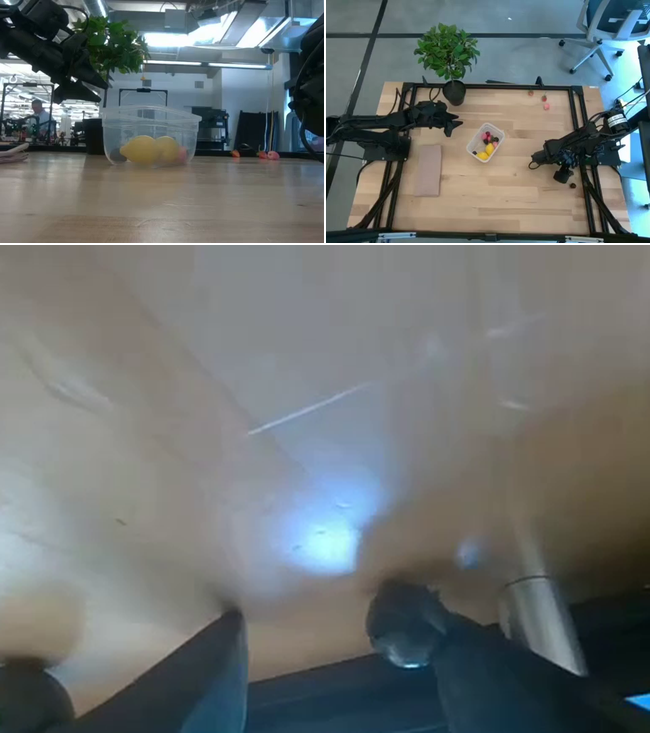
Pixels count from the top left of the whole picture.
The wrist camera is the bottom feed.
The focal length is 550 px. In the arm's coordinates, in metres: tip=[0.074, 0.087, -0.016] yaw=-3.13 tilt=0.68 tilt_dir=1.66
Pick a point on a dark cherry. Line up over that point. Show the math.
Dark cherry: pixel (7, 701)
Where the gripper would land: (353, 614)
Gap right in the image ≈ -0.073 m
Gap up in the image ≈ -0.009 m
Image right, in the arm's axes = (cos(yaw), sin(yaw)) = (cos(-3.13), sin(-3.13)) = (-1.000, -0.012)
Image up, in the arm's axes = (-sin(yaw), cos(yaw)) = (0.012, -1.000)
Move = gap right × image right + gap up × image up = -0.073 × (-1.000, -0.012) + (-0.009) × (0.012, -1.000) = (0.073, 0.010) m
Goal = tip + move = (0.074, 0.087) + (0.073, 0.010) = (0.147, 0.097) m
Length of the move = √(0.073² + 0.010²) = 0.074 m
Lined up before moving (within 0.02 m)? 0.074 ≥ 0.02, so no
